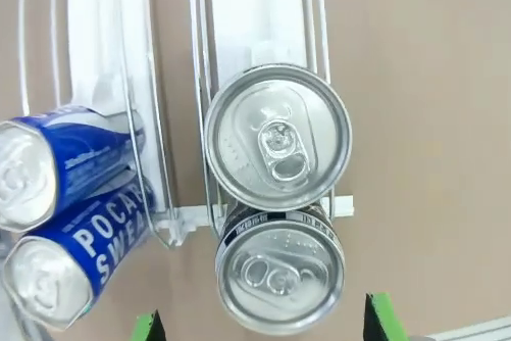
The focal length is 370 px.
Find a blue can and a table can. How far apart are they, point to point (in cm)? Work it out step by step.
Blue can: pixel (59, 266), depth ≈ 15.6 cm
Table can: pixel (279, 260), depth ≈ 14.7 cm
Difference across the image ≈ 10.1 cm
Depth difference = 15.6 - 14.7 = 0.9 cm
Straight-line distance = sqrt(difference across the image^2 + depth difference^2) = sqrt(10.1^2 + 0.9^2) = 10.1 cm
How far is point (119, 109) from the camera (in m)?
0.262
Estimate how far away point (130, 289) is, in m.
0.320
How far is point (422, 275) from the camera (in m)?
0.309
